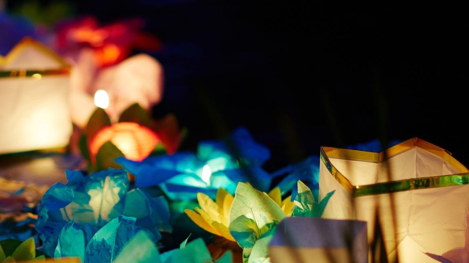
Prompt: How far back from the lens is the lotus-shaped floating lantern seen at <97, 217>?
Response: Roughly 120.6 cm from the viewpoint.

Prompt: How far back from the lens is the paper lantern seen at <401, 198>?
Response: Roughly 104.5 cm from the viewpoint.

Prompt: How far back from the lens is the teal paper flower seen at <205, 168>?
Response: Roughly 131.2 cm from the viewpoint.

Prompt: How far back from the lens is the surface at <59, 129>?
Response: Roughly 158.1 cm from the viewpoint.

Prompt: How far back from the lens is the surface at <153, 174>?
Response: Roughly 128.4 cm from the viewpoint.

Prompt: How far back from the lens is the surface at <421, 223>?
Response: Roughly 105.7 cm from the viewpoint.

